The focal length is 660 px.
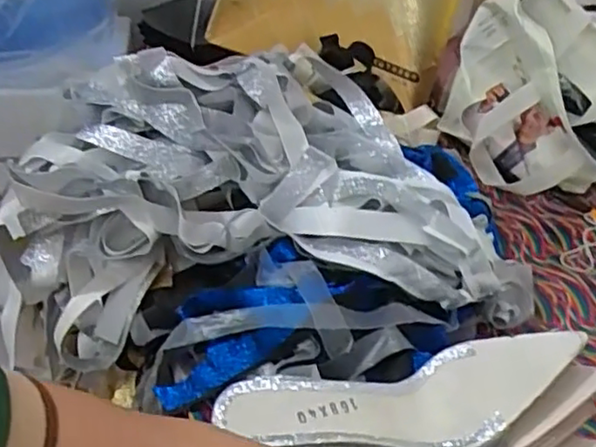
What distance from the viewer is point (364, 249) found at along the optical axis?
0.574 m

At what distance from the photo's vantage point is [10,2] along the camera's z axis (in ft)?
2.316

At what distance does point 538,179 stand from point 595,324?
0.199 metres

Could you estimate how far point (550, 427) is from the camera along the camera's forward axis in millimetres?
449

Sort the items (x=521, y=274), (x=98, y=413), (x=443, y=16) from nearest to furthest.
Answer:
(x=98, y=413)
(x=521, y=274)
(x=443, y=16)

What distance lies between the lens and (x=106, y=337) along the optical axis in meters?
0.636

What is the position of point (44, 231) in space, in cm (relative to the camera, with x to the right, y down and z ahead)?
(-24.4, 0.8, 62.9)

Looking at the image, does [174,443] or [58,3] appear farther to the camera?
[58,3]

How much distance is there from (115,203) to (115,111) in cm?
8.8

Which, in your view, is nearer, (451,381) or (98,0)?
(451,381)

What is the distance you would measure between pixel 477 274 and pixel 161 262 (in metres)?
0.300

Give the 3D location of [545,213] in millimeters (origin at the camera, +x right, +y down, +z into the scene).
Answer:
(302, -12, 806)

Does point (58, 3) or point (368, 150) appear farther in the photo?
point (58, 3)

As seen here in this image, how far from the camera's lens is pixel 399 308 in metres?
0.564

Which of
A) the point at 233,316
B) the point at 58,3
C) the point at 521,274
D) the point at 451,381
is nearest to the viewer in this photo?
the point at 451,381

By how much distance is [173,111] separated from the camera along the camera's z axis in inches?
23.65

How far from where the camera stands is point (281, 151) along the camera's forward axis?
60.8 centimetres

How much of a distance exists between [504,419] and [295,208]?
0.822ft

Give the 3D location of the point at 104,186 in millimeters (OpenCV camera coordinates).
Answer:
(-179, -34, 604)

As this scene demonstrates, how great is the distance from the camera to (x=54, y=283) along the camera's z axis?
25.14 inches

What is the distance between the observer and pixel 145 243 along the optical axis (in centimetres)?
60.2

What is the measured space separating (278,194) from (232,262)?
0.269 ft

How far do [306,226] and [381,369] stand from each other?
0.471 ft
